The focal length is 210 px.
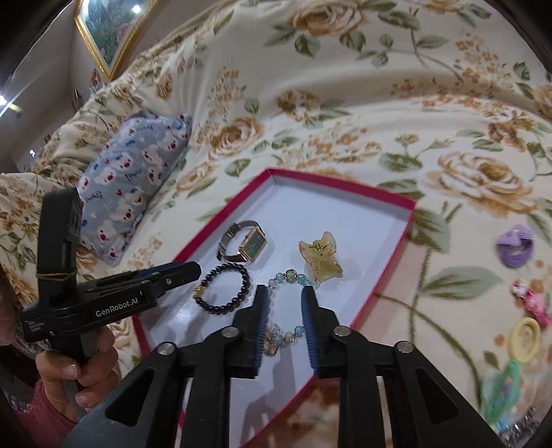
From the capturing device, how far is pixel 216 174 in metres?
0.469

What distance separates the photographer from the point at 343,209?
0.230 meters

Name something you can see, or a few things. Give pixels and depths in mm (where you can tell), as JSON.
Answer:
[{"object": "black bead bracelet", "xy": [224, 267]}, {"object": "green clip", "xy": [500, 389]}, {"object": "pink clip", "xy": [531, 300]}, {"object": "yellow ring", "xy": [524, 339]}, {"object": "purple hair tie", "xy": [514, 246]}, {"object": "red box", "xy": [345, 183], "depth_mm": 223}]

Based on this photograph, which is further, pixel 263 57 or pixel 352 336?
pixel 263 57

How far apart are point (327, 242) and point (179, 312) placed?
188 millimetres

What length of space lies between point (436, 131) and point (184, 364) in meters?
0.390

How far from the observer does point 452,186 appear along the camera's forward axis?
0.581 ft

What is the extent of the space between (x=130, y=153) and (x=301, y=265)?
63.1cm

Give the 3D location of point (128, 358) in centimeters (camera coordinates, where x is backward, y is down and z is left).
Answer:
(-22.1, 18.7, 23.2)

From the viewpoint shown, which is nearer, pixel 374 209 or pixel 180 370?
pixel 180 370

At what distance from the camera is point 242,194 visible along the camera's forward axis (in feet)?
0.941

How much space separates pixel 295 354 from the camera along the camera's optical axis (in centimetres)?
15.1

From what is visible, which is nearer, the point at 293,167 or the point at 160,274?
the point at 160,274

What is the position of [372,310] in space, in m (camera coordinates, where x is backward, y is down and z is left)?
(-0.150, 0.059, -0.074)

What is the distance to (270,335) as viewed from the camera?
0.168 meters

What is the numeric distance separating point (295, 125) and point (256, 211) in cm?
25.5

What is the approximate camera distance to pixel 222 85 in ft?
1.483

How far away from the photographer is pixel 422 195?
0.194m
